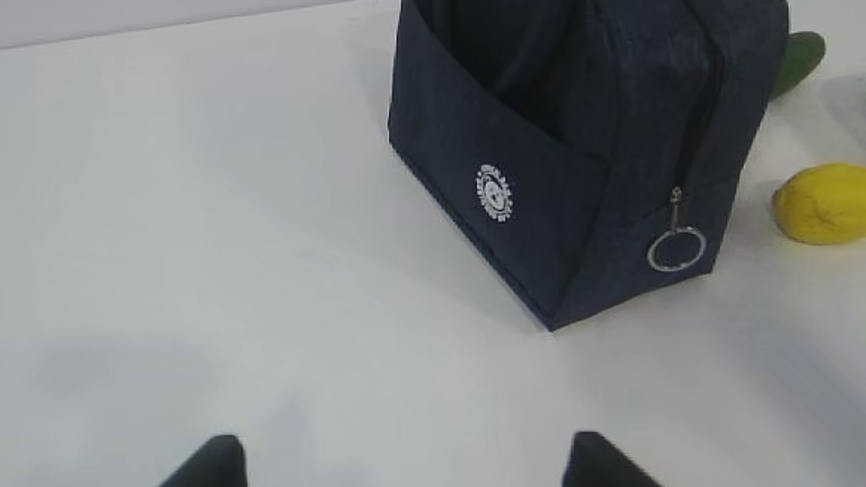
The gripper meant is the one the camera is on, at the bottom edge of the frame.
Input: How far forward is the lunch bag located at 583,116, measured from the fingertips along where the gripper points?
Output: Approx. 10.3 inches.
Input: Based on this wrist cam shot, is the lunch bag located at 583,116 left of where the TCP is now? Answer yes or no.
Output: no
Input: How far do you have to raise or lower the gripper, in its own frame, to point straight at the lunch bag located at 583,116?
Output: Up 1.0 inches.
